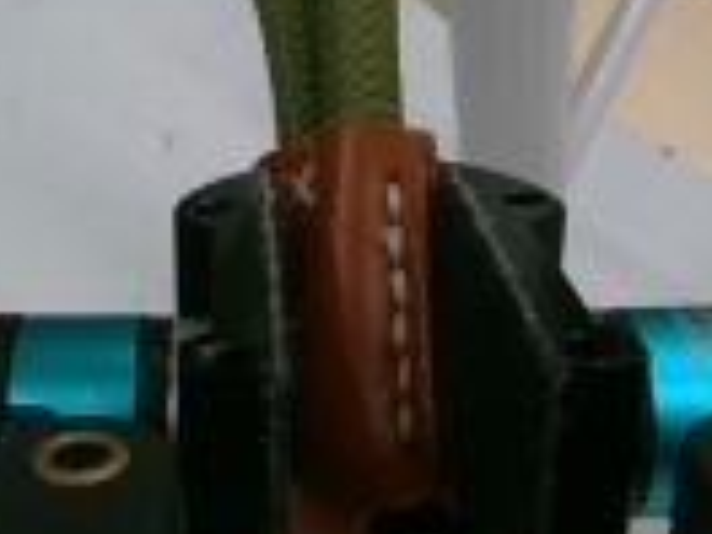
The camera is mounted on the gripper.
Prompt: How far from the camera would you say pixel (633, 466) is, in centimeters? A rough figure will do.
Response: Maybe 8 cm.

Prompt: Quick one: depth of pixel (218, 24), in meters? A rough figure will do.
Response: Roughly 0.39 m.

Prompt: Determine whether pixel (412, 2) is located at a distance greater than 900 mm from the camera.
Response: no

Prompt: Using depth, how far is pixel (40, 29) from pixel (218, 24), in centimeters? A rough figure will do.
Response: 6 cm or so.

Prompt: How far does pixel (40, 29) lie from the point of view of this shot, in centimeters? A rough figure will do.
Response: Roughly 40 cm from the viewpoint.

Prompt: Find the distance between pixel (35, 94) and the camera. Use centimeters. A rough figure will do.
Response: Roughly 38 cm from the viewpoint.

